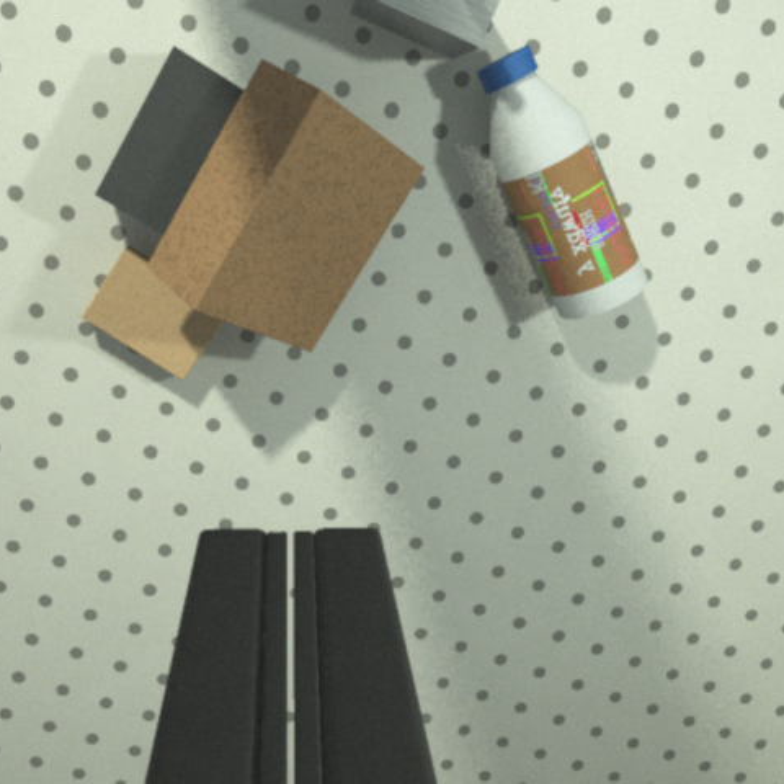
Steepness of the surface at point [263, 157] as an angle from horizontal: 50°
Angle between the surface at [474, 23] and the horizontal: 0°
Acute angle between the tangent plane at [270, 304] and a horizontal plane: 40°
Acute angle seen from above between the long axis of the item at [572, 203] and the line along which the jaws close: 62°
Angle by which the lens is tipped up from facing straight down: 18°
